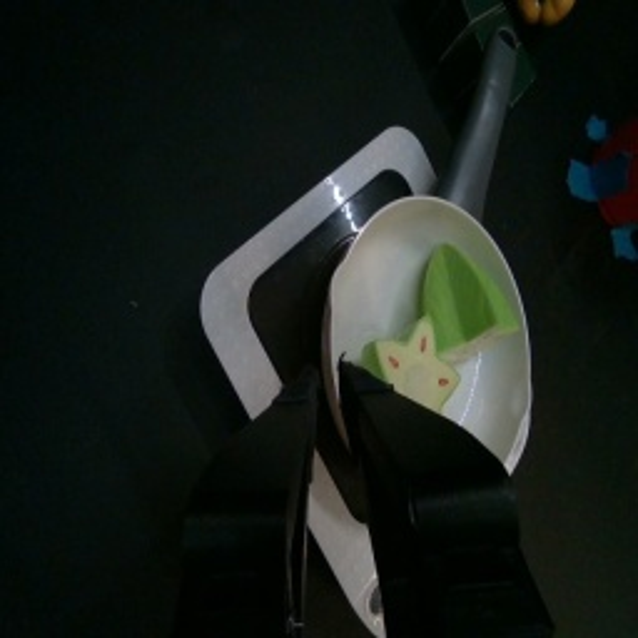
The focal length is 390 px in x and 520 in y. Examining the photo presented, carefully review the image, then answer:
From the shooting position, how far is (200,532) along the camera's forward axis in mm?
70

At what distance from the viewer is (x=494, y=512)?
0.071m

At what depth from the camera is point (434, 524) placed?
7.1 centimetres

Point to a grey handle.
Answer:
[489, 120]

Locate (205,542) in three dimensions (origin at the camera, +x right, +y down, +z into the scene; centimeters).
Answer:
(-2.1, 3.0, 7.0)

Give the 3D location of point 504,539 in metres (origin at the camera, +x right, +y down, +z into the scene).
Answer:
(0.034, 0.030, 0.071)

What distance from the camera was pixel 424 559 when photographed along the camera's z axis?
7.1cm

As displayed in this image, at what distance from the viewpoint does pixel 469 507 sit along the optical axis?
2.81 inches

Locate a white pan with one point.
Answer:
[385, 270]

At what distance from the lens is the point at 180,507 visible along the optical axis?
7.92 inches

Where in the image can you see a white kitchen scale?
(270, 305)

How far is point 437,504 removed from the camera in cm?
7.1

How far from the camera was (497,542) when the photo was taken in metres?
0.071
